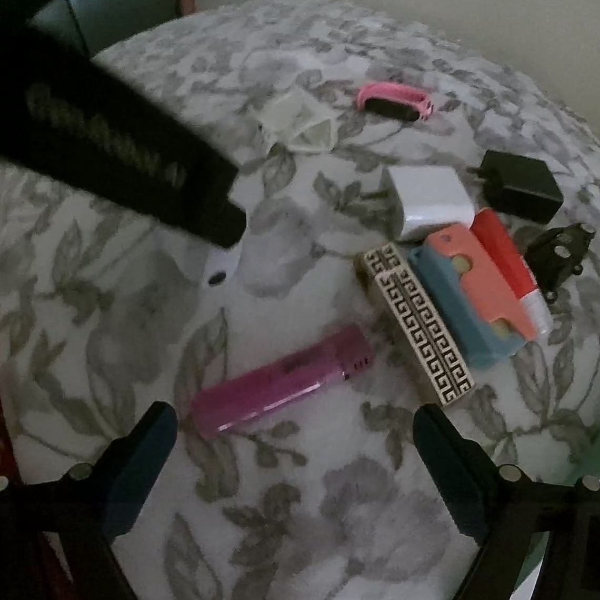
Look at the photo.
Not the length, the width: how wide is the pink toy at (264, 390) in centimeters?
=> 1.8
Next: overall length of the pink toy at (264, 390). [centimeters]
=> 8.1
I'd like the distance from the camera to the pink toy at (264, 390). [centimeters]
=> 13.1
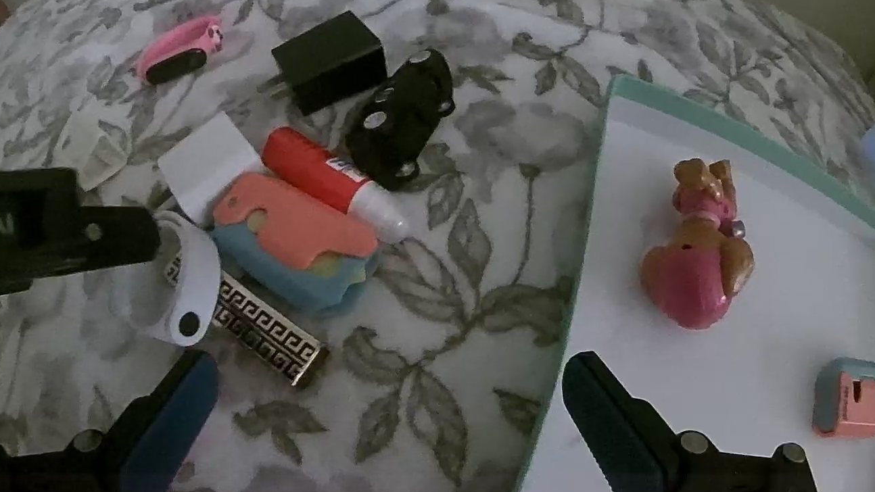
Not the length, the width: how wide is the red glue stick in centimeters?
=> 2.0
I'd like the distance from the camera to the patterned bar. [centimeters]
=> 14.7
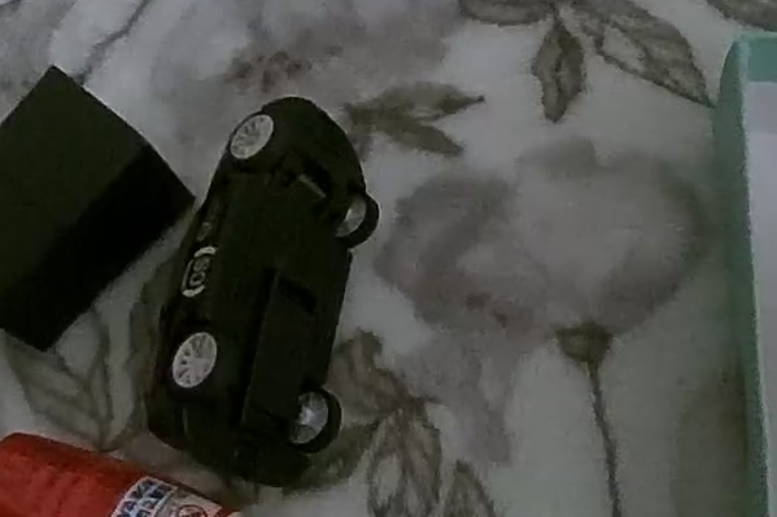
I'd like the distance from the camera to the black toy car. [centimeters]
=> 14.0
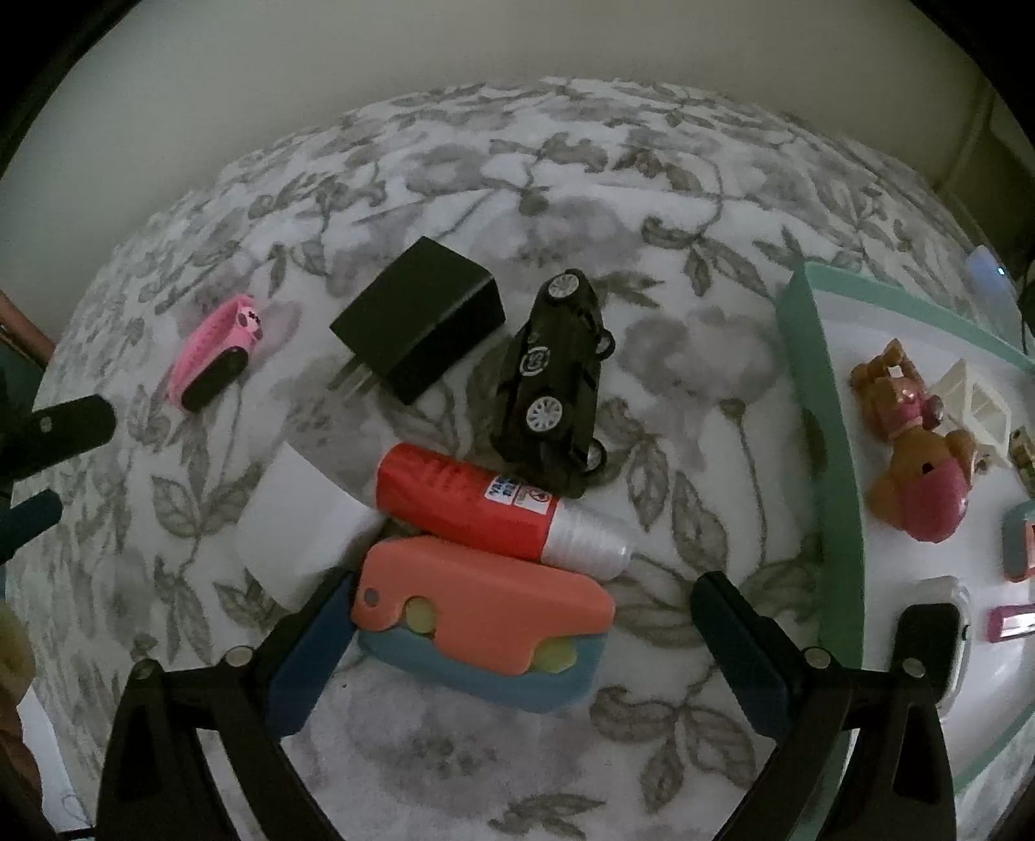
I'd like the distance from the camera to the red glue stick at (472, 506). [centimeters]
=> 10.7
